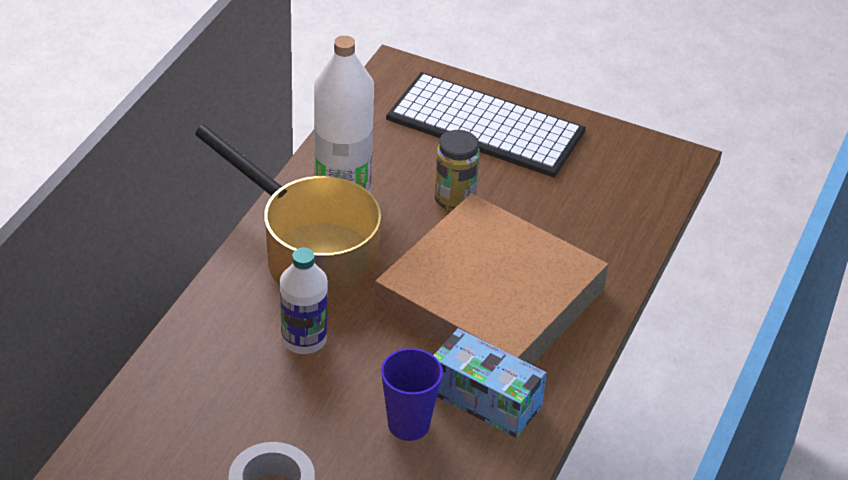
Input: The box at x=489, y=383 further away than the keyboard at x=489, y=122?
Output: No
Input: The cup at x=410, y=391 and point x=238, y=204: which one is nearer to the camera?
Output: The cup at x=410, y=391
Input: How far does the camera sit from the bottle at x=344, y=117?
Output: 2.54 m
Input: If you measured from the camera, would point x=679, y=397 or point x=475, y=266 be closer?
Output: Point x=475, y=266
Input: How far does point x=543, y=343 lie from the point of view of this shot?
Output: 2.48 m
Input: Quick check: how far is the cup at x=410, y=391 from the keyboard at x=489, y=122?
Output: 0.62 m
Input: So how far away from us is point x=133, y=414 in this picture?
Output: 2.38 m
